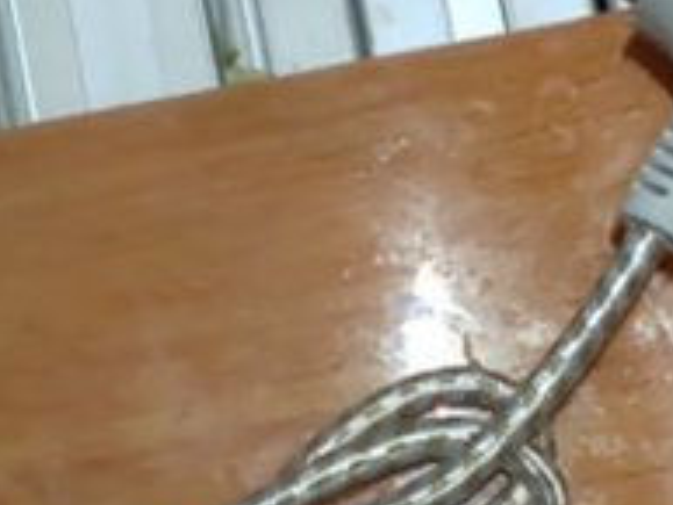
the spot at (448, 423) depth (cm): 27.1
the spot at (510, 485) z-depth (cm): 27.7
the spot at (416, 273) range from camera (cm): 29.1
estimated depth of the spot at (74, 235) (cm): 29.7
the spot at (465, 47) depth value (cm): 29.8
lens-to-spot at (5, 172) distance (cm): 30.0
